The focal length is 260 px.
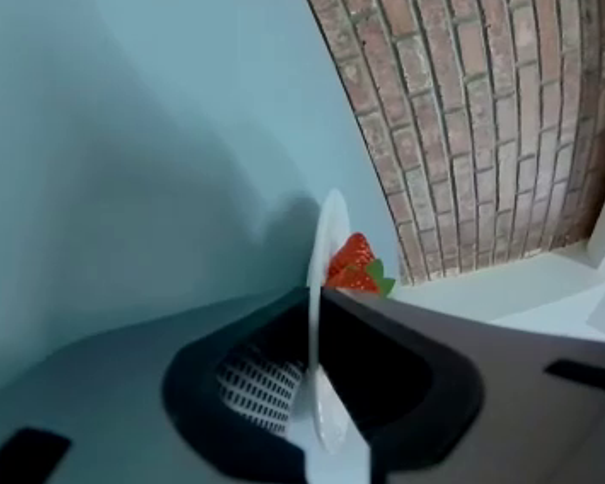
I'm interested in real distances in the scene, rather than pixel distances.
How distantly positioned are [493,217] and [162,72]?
2.732ft

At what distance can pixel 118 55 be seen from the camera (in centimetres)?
6.5

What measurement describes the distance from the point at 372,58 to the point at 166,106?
43.7cm

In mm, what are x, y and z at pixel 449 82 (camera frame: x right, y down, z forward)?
(286, -292, 382)

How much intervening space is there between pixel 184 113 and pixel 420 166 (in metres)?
0.570

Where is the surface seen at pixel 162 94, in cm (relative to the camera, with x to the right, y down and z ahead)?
(-5.9, -5.6, 8.6)

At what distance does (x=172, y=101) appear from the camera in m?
0.090

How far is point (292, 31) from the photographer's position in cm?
23.0

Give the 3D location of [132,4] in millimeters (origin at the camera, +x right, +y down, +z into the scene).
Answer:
(-74, -91, 65)

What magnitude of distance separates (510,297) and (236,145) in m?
0.992

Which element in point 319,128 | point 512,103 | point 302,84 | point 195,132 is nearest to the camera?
point 195,132

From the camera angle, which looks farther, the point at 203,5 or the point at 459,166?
the point at 459,166

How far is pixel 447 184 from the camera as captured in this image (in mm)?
580

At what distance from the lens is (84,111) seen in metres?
0.059

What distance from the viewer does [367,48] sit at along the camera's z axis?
360 mm

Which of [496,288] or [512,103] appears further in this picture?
[496,288]

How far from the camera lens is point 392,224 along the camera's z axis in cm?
68.4

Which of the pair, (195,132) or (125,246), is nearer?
(125,246)

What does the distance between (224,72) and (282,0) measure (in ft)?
0.670

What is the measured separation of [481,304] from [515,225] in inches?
11.47

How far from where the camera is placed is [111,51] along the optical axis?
2.46 inches

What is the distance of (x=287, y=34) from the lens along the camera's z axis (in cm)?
21.5

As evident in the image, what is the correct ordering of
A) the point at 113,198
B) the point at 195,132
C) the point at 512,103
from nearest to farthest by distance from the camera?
the point at 113,198, the point at 195,132, the point at 512,103
